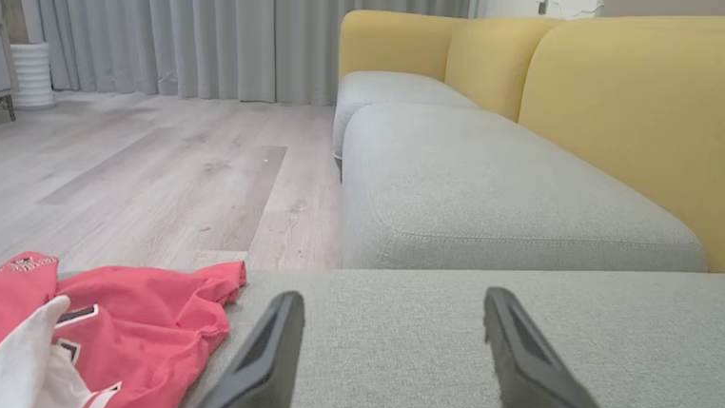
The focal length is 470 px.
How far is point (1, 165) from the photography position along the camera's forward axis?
190.3cm

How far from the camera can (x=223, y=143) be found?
2.477m

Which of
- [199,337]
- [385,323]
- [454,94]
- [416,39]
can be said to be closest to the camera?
[199,337]

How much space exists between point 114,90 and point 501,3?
2.896 meters

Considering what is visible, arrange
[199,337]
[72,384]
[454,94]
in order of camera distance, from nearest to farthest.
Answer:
1. [72,384]
2. [199,337]
3. [454,94]

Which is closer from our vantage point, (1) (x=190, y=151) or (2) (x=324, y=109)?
(1) (x=190, y=151)

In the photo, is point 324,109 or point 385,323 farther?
point 324,109

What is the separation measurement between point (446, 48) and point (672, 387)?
2769mm

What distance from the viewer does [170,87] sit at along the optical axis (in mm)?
3779

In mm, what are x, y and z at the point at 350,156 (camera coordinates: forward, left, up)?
(1230, 30, 120)

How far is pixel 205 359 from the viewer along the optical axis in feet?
0.985

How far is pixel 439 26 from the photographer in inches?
111.54

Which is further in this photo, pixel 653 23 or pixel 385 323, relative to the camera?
pixel 653 23

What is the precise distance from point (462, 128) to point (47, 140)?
2.064 metres

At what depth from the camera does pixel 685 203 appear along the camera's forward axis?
2.659 feet

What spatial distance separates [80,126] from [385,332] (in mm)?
2789

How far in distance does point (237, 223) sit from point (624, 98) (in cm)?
112.9

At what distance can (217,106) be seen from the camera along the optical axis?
11.256 feet

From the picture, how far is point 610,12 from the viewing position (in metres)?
1.725

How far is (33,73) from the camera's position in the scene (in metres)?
2.923

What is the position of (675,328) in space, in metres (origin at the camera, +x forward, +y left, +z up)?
(0.363, -0.264, -0.104)

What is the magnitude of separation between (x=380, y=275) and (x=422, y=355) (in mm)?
156

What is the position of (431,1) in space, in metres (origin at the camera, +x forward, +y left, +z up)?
(3.693, -0.527, 1.527)
